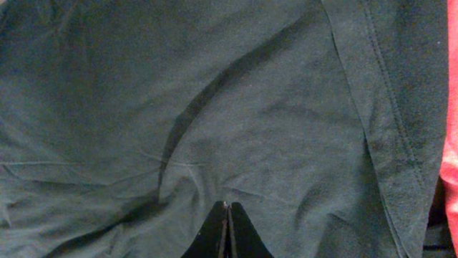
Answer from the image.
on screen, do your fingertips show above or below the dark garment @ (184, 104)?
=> In the 2D image, the fingertips are below the dark garment @ (184, 104).
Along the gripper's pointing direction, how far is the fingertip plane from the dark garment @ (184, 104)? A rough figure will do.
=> The approach-axis offset between the TCP and the dark garment @ (184, 104) is 12 cm.
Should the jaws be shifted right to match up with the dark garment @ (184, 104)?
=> No.
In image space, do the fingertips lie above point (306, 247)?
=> Yes.
